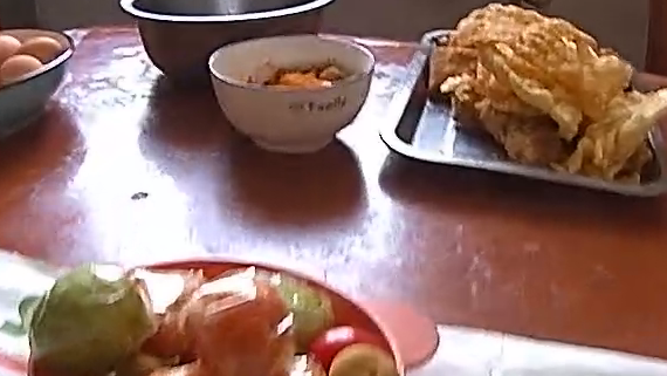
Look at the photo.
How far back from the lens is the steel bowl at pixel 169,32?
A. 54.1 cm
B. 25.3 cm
A. 54.1 cm
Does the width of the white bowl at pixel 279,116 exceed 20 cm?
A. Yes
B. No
B. No
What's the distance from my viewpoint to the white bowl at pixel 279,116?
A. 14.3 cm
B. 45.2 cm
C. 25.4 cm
B. 45.2 cm
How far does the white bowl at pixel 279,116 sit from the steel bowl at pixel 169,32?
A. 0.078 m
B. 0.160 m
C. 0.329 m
B. 0.160 m
